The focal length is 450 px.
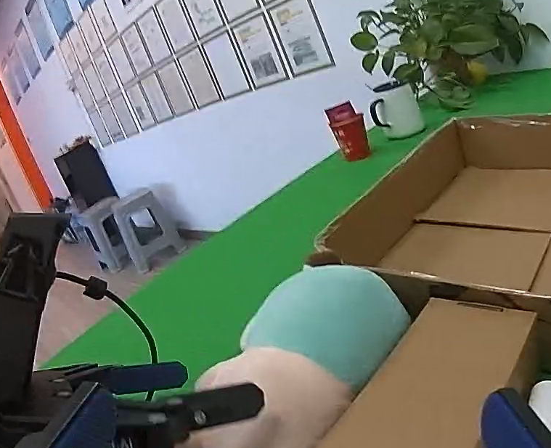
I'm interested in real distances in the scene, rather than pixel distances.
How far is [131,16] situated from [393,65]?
1774 mm

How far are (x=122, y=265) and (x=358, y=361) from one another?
2908mm

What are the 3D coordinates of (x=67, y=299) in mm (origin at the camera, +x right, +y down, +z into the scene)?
(-1408, 486, 2736)

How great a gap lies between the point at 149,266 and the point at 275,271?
235.3 cm

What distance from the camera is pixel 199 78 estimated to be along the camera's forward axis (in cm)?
215.5

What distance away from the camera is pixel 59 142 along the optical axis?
155.61 inches

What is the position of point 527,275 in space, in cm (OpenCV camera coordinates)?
(21.6, 4.2, 33.7)

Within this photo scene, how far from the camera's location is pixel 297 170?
202.3 centimetres

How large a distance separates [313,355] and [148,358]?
27.7 cm

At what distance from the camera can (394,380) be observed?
0.23 metres

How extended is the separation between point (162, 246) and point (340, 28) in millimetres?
1913

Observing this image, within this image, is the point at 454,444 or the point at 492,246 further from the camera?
the point at 492,246

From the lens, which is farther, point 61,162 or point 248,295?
point 61,162

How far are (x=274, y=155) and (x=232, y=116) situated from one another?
0.982 ft

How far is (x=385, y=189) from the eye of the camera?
1.474 feet

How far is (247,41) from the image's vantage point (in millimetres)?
1817

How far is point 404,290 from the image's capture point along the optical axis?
0.30m

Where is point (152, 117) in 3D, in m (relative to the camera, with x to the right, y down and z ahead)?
(-0.764, -0.669, 2.649)

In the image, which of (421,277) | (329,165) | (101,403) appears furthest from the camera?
(329,165)

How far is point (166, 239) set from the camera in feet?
9.57

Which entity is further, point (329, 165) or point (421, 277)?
point (329, 165)

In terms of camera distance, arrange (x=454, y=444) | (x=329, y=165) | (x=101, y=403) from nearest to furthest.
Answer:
(x=101, y=403) < (x=454, y=444) < (x=329, y=165)

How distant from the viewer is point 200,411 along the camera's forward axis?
7.91 inches
